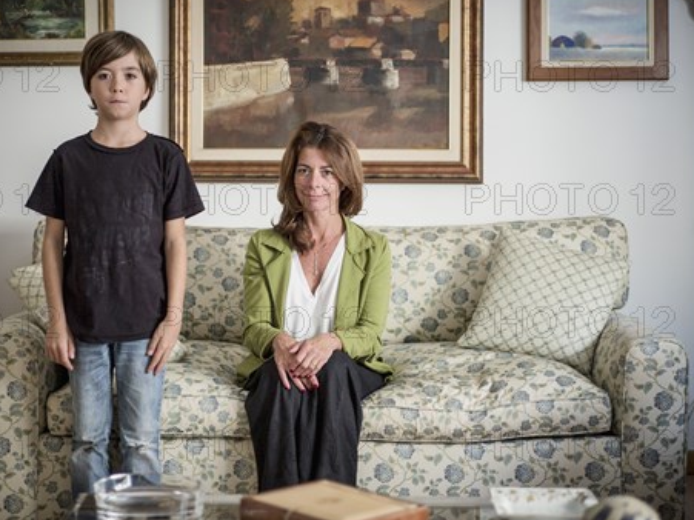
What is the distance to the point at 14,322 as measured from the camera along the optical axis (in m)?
3.21

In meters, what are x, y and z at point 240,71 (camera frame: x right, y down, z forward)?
(-0.35, -0.62, 3.96)

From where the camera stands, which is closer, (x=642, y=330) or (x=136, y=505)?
(x=136, y=505)

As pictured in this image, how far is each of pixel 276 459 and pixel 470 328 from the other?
0.87 metres

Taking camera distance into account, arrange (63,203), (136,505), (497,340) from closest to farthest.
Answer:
(136,505) → (63,203) → (497,340)

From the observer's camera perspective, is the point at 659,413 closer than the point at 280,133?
Yes

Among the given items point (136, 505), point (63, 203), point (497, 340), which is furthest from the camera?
point (497, 340)

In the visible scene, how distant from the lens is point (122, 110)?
2772mm

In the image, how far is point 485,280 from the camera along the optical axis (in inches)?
145

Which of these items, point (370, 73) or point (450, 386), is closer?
point (450, 386)

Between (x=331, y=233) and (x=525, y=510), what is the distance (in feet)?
3.95

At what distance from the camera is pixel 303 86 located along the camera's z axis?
156 inches

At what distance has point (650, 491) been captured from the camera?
3097 millimetres

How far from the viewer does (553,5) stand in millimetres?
3971

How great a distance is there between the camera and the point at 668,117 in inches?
158

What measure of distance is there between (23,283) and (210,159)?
0.86 meters

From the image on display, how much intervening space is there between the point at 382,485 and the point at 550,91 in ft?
5.20

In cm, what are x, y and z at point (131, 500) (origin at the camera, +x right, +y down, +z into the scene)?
(-39, 44, 219)

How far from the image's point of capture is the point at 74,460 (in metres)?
2.85

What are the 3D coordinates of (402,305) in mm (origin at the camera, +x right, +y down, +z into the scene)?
(169, 138, 3672)

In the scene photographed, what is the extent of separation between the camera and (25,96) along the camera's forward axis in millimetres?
3963

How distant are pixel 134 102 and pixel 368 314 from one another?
833mm

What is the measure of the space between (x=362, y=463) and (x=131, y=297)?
74 cm
